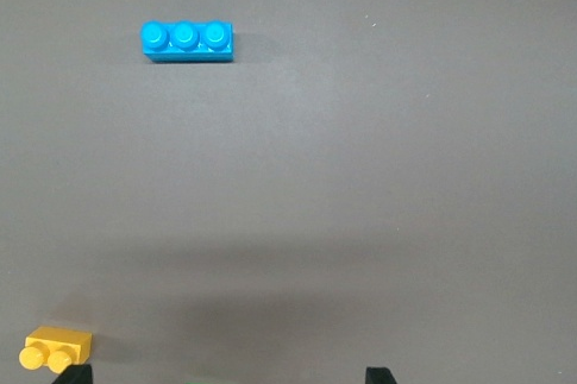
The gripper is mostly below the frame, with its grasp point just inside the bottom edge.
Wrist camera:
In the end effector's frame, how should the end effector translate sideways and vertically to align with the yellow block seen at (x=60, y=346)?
Aligning the claw with the yellow block seen at (x=60, y=346) in gripper coordinates takes 218 millimetres left and 132 millimetres down.
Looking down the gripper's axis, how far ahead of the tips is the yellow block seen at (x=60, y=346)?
Roughly 345 millimetres.
